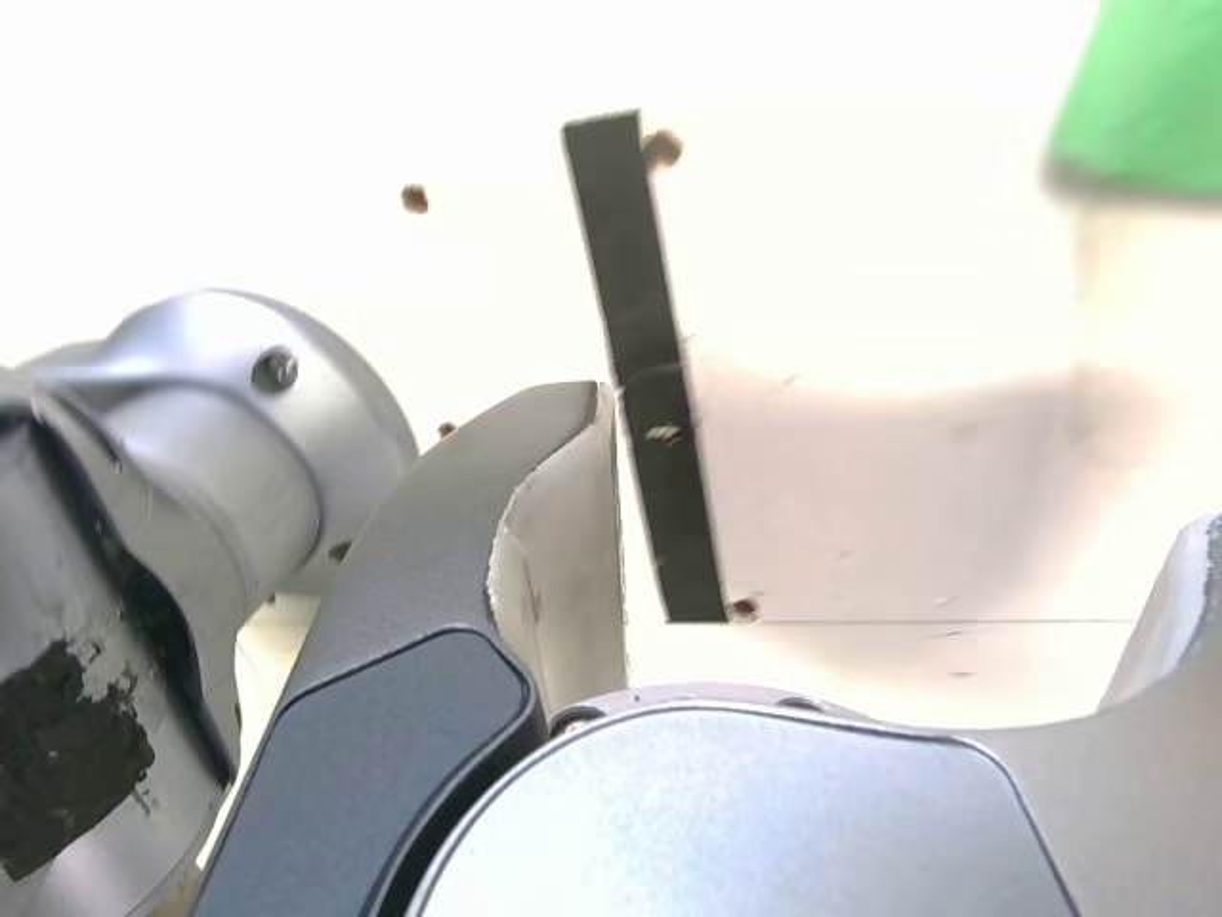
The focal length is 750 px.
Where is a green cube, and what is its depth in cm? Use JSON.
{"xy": [1146, 96], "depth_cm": 14.6}
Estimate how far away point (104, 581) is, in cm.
14.9
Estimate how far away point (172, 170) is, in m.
0.196
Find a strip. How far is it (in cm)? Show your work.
Position in the image: (644, 362)
Edge pixels: (615, 377), (682, 365)
Apparent size = sqrt((682 - 615)^2 + (377 - 365)^2) = 68 px
Physical size: about 1.8 cm
Depth = focal length * physical size / apparent size = 750 * 1.8 / 68 = 19.9 cm
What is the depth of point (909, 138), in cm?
15.8
